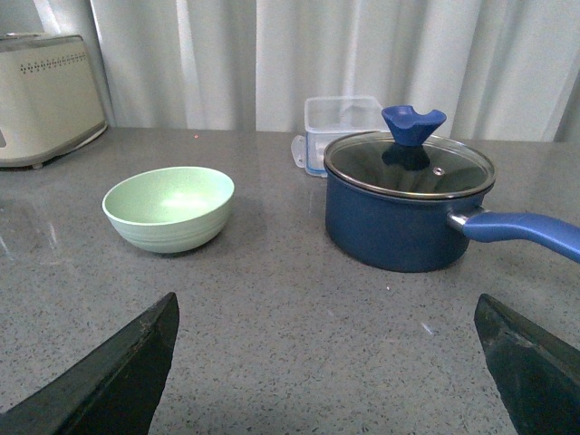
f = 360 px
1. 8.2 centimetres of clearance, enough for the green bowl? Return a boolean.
False
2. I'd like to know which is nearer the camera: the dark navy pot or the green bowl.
The dark navy pot
